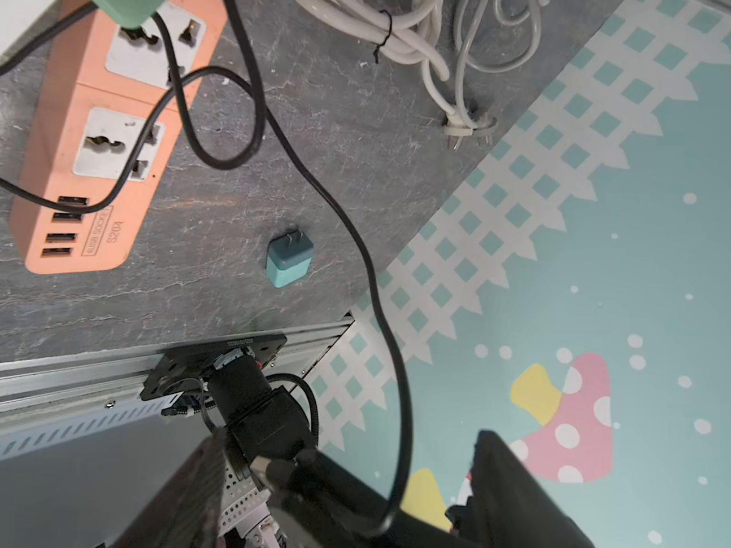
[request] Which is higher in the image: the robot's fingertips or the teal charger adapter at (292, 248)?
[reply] the teal charger adapter at (292, 248)
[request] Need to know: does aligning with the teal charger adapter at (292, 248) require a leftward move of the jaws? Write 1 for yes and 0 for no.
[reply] 1
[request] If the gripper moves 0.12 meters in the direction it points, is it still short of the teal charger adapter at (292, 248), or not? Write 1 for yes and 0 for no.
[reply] 1
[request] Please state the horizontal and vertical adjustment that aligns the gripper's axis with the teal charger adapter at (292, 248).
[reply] left 0.051 meters, then down 0.082 meters
